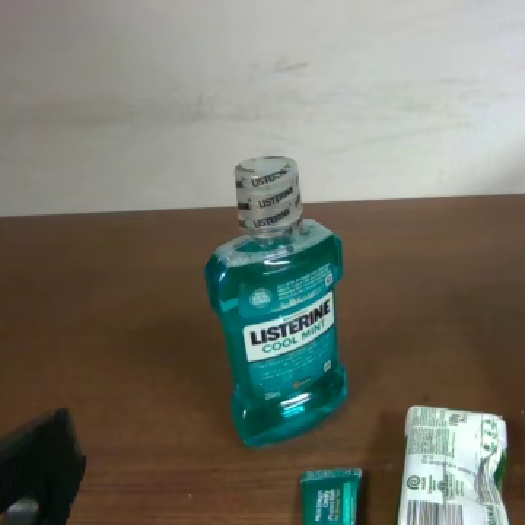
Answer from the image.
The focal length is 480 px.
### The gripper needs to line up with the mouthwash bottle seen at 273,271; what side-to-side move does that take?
From here, 1.9 cm to the left.

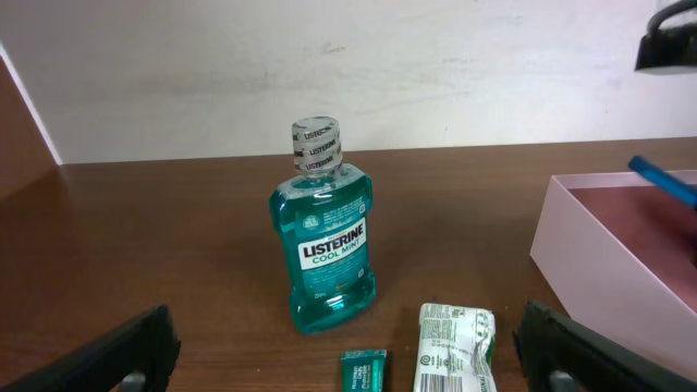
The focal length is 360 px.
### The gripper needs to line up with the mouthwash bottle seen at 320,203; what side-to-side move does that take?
From here, 1.9 cm to the left.

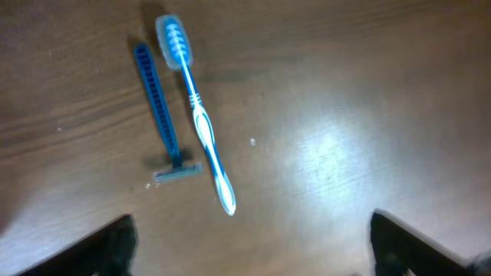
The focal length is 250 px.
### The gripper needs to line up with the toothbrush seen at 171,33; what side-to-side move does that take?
From here, 5.1 cm to the left.

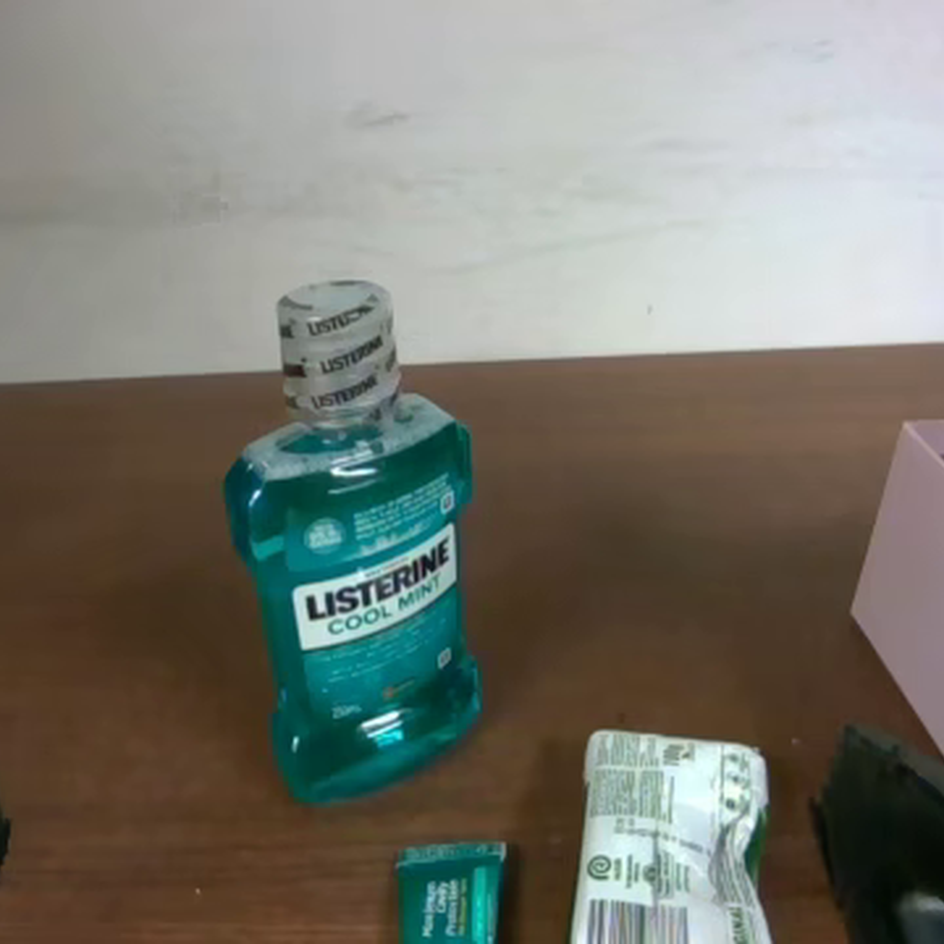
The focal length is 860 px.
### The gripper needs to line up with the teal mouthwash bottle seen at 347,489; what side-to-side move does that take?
From here, 1.9 cm to the left.

